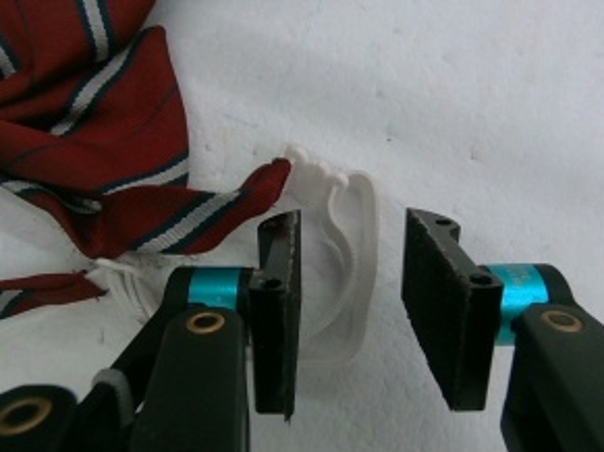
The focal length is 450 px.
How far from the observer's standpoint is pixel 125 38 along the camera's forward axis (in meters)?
0.122

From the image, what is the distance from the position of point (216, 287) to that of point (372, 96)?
7.8 cm

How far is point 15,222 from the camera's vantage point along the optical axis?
0.122 m

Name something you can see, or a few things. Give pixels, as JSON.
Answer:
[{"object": "bow tie", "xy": [52, 119]}]

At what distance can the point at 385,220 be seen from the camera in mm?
121

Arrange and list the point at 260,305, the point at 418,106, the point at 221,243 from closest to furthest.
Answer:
1. the point at 260,305
2. the point at 221,243
3. the point at 418,106

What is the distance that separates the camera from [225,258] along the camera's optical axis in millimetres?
102

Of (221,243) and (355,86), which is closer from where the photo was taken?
(221,243)

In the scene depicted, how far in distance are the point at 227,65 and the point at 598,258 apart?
0.115 meters

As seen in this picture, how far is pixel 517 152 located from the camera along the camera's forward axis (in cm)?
12.5

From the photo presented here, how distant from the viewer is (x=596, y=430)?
4.7cm

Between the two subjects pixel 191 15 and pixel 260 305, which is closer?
pixel 260 305

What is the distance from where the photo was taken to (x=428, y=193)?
4.83 inches

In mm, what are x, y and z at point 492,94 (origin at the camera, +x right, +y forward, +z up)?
(55, 128, 38)

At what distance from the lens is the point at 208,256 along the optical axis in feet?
0.333

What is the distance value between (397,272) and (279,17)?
0.082 meters

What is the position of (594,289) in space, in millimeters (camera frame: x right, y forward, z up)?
(77, 117, -17)

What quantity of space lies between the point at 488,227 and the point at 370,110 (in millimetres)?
46
